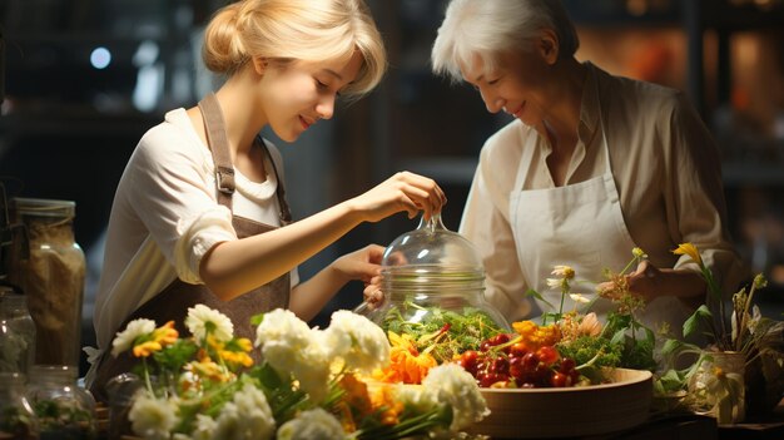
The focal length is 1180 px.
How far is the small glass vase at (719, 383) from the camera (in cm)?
222.5
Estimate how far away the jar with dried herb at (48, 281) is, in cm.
248.2
